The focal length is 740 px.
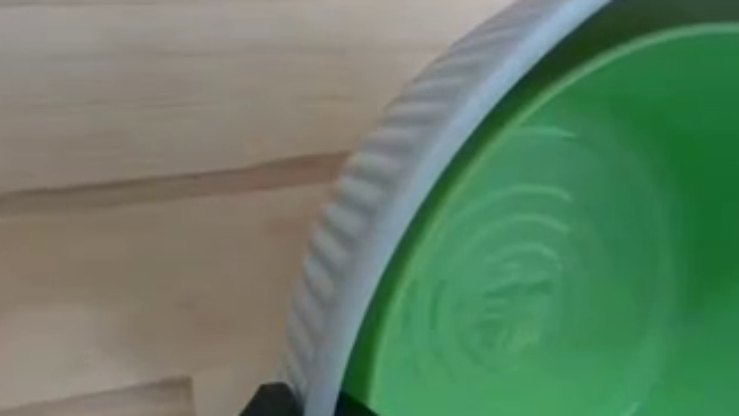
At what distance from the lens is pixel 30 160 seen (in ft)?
0.510

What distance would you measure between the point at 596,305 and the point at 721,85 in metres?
0.047

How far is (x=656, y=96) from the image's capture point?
5.92 inches

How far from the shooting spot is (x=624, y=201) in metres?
0.161

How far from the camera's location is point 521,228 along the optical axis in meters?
0.152

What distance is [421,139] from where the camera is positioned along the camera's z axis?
0.302 feet

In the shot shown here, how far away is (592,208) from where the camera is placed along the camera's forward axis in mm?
158

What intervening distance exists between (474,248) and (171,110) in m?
0.076

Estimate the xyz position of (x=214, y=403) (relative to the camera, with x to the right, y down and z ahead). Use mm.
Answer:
(-40, 50, 182)

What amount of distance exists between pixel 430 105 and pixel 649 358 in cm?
10.0

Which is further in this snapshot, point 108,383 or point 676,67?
point 108,383

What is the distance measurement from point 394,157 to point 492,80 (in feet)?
0.048

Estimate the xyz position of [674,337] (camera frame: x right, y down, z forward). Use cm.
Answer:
(6.5, 2.9, 17.2)

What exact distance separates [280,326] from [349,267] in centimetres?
10.5

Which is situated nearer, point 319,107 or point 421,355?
point 421,355

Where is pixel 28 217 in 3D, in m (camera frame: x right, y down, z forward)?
(-0.076, 0.001, 0.156)

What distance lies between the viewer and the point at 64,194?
0.160m

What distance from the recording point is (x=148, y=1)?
0.166 m

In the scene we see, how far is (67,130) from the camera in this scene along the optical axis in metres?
0.159

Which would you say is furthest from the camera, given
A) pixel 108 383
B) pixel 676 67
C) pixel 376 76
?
pixel 376 76

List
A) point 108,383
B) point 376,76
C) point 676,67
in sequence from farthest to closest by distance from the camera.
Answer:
point 376,76 → point 108,383 → point 676,67

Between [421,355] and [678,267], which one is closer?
[421,355]

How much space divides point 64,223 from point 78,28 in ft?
0.142
